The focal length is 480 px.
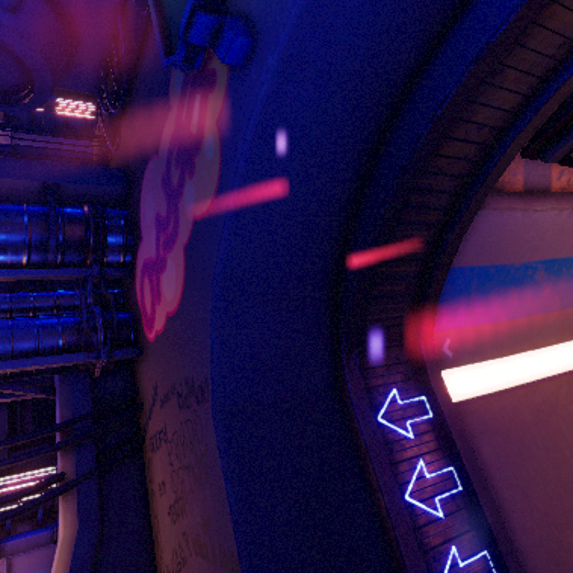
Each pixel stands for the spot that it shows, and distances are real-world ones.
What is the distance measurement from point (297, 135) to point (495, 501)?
7860 millimetres

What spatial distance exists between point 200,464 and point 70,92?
19934 mm

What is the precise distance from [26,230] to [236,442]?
7.37 meters

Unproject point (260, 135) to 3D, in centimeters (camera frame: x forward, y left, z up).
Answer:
(717, 37, 232)

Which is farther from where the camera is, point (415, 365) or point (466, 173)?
point (415, 365)

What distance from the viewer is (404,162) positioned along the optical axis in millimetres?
7724

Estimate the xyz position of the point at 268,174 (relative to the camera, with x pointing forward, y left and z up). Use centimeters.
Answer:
(764, 27, 182)

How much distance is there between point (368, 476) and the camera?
8.95 metres

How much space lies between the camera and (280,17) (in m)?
6.03

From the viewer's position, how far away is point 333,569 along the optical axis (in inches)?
315

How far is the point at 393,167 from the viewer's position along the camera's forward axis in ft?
26.1

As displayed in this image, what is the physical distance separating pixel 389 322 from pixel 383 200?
122 inches

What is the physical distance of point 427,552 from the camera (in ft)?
28.7

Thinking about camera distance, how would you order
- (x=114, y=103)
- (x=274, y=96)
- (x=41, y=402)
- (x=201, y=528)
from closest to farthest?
1. (x=274, y=96)
2. (x=201, y=528)
3. (x=114, y=103)
4. (x=41, y=402)

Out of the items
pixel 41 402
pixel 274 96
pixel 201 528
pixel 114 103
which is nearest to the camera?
pixel 274 96

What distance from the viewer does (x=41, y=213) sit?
39.4 ft

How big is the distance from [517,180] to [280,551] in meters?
8.90

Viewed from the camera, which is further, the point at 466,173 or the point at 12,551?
the point at 12,551

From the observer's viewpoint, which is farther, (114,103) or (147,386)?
(114,103)

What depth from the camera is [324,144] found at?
305 inches

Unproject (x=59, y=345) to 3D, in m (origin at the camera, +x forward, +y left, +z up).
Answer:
(11.60, 5.07, -1.24)

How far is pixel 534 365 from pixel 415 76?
31.0 feet

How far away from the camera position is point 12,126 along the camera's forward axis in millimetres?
12579
